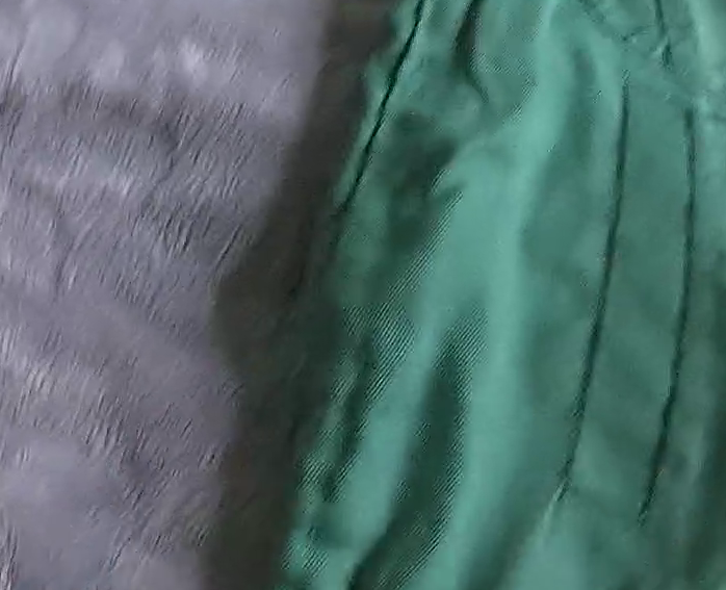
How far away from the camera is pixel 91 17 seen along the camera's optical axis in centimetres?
14.4

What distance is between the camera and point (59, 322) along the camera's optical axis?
0.369ft

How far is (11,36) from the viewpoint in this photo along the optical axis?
0.137 m

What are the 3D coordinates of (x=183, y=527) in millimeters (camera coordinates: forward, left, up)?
(105, 32, -42)

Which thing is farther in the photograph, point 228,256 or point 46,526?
point 228,256

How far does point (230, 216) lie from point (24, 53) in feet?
0.238

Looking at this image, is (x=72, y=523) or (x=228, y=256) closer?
(x=72, y=523)

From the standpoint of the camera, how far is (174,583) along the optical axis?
0.333 feet

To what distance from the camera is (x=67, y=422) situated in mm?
107

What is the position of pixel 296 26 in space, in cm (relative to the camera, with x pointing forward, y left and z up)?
(15.5, 1.5, 7.1)

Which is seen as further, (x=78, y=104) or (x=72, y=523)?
(x=78, y=104)

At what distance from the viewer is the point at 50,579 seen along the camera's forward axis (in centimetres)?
9.6

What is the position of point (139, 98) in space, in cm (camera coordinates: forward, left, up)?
(13.5, 4.9, 4.7)

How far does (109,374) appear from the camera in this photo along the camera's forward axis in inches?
4.39

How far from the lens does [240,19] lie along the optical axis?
15.2 centimetres

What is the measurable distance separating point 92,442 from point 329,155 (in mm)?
78

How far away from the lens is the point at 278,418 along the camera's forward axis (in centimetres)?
11.7

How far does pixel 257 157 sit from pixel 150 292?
0.126 ft

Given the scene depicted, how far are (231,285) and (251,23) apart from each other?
7.5 cm

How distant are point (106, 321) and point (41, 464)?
0.030 metres
